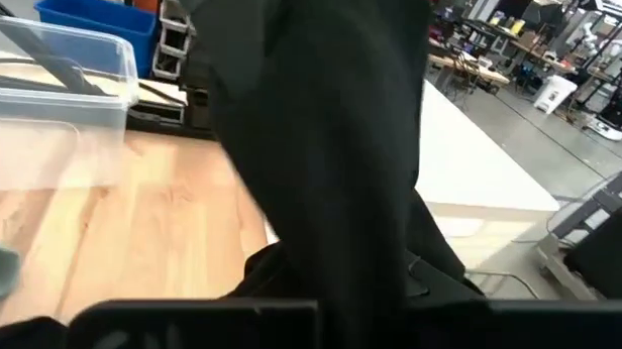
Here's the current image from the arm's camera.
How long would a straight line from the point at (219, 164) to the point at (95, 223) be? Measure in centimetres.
20.7
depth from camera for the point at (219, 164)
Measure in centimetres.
55.2
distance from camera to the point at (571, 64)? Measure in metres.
4.000
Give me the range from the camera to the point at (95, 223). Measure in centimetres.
39.4
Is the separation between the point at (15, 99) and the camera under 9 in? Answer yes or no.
no
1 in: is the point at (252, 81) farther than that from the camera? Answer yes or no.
yes
